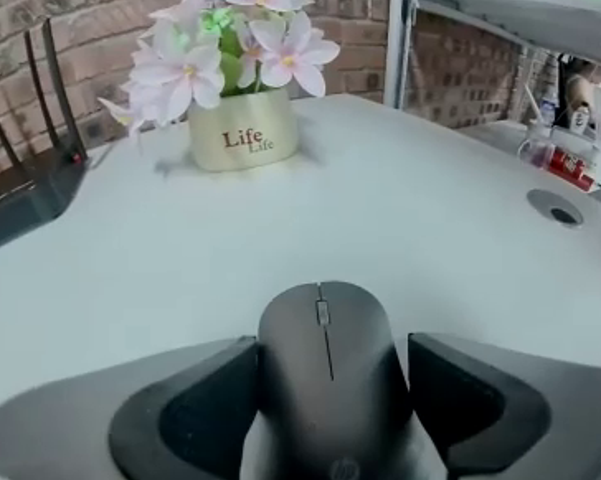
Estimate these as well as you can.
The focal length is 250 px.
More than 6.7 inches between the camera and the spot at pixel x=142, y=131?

yes

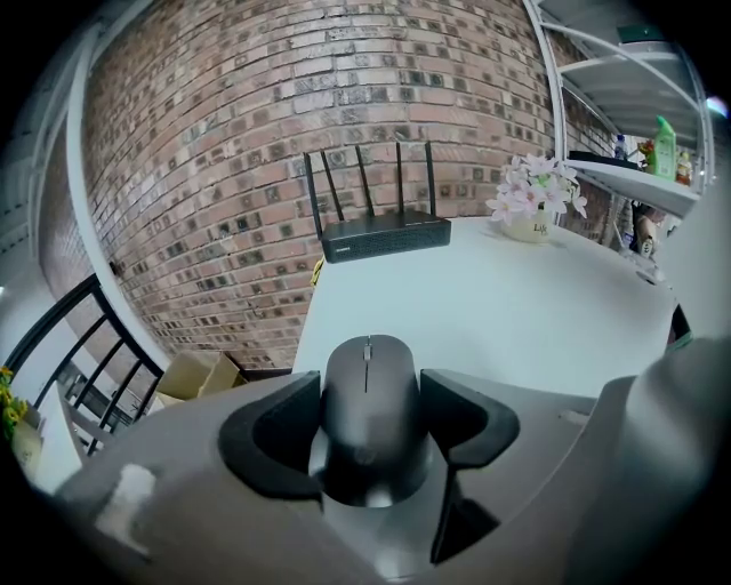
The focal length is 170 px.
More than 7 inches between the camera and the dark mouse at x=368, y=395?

no

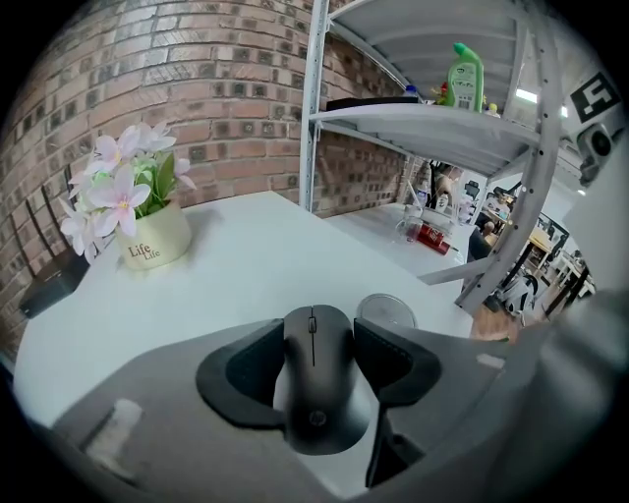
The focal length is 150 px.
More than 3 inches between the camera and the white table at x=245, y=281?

yes

